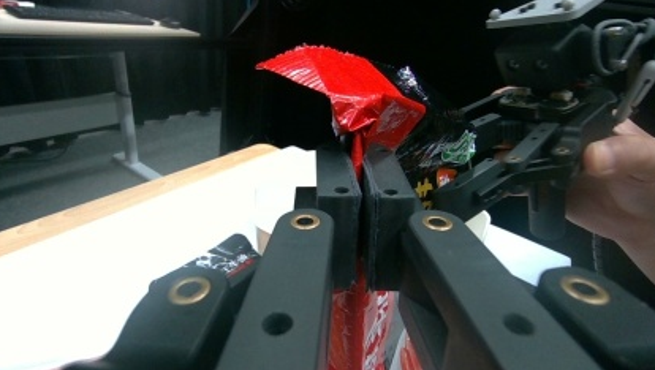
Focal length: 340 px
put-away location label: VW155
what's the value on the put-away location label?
the put-away location label says VW155.
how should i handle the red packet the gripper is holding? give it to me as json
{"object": "red packet", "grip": "pinch gently by the wrapper", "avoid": "squeezing hard or tearing the wrapper"}
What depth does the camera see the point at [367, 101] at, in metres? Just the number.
0.10
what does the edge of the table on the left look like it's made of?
light-coloured wood
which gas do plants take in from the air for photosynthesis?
carbon dioxide
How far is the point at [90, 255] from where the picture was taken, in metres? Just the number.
0.36
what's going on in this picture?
a black gripper is pinching a shiny red packet over a white-topped table, with another gripper and someone's hand off to the right.
